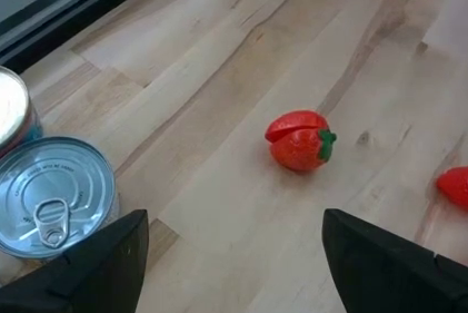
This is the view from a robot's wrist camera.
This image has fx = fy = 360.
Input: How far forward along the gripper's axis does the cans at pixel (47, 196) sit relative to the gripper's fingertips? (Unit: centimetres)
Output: 11
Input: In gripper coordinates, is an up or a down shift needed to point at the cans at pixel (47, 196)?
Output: down
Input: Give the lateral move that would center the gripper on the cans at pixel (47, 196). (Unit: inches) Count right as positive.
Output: -4
